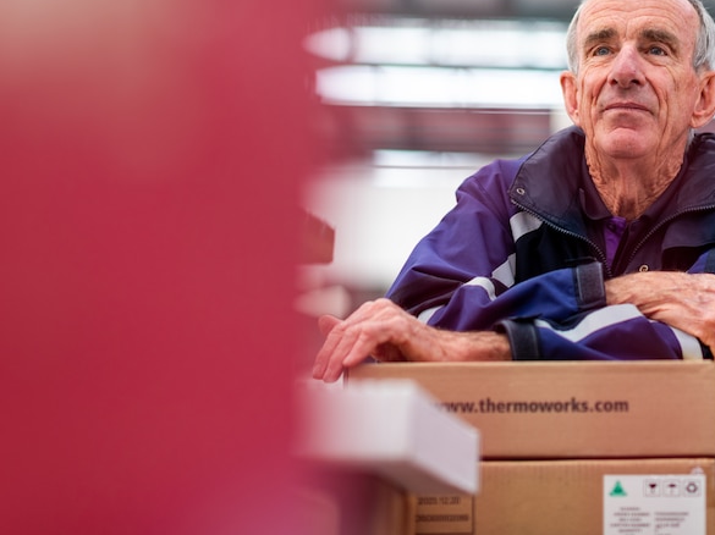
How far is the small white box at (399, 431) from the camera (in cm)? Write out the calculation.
Edges: (301, 438), (478, 438)
Physical size ≈ 12.3 cm
Size in pixels = 478 - 301 = 177 px
Focal length ≈ 1440 px
Depth = focal length * physical size / size in pixels = 1440 * 12.3 / 177 = 100.1 cm
